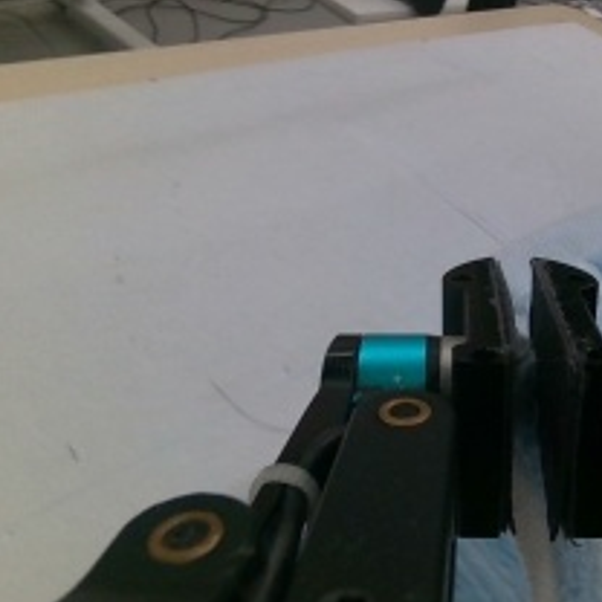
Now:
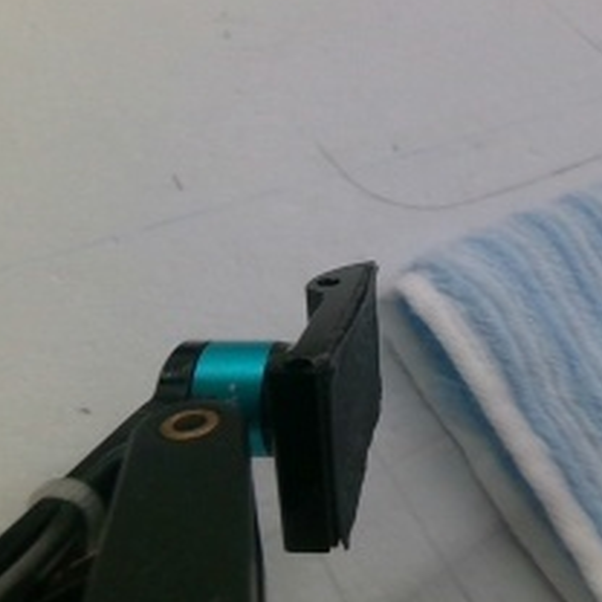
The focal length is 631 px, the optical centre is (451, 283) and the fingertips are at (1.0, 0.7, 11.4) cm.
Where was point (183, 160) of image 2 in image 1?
[77, 426]
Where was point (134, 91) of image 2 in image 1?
[28, 359]
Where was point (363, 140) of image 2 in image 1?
[255, 368]
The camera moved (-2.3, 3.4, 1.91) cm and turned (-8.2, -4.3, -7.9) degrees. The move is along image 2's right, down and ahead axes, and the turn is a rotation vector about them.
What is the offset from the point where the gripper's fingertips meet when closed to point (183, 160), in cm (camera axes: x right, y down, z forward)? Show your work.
Match in image 1: (77, 426)
Lens distortion: small
Corrected for the turn = (77, 426) rotated by (8.2, 4.3, 7.9) degrees = (135, 284)
Disparity in y = 284 − 160 = 124 px
Pixels from centre = 284 − 283 = 1 px
Depth = (focal length × move down − pixels from centre × move ahead) / disparity = (631 × 3.4 − 1 × 1.91) / 124 = (2145.4 − 1.91) / 124 = 2143.49 / 124 = 17.3 cm
Right of the camera = (x − centre x) × depth / focal length = (183 − 451) × 17.3 / 631 = -7.3 cm
Down from the camera = (y − centre y) × depth / focal length = (160 − 283) × 17.3 / 631 = -3.4 cm
From the fingertips = (right, down, depth) − fingertips = (-7.3, -3.4, 17.3) − (1.0, 0.7, 11.4) = (-8.3, -4.1, 5.9) cm
If I closed now, would that point be between the fingertips? no
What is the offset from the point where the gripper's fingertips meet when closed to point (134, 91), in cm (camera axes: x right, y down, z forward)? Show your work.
Match in image 1: (28, 359)
Lens distortion: small
Corrected for the turn = (28, 359) rotated by (8.2, 4.3, 7.9) degrees = (94, 214)
Disparity in y = 214 − 91 = 123 px
Pixels from centre = 214 − 283 = -69 px
Depth = (focal length × move down − pixels from centre × move ahead) / disparity = (631 × 3.4 − (-69) × 1.91) / 123 = (2145.4 − (-131.79)) / 123 = 2277.19 / 123 = 18.5 cm
Right of the camera = (x − centre x) × depth / focal length = (134 − 451) × 18.5 / 631 = -9.3 cm
Down from the camera = (y − centre y) × depth / focal length = (91 − 283) × 18.5 / 631 = -5.6 cm
From the fingertips = (right, down, depth) − fingertips = (-9.3, -5.6, 18.5) − (1.0, 0.7, 11.4) = (-10.3, -6.3, 7.1) cm
If I closed now, would that point be between the fingertips? no
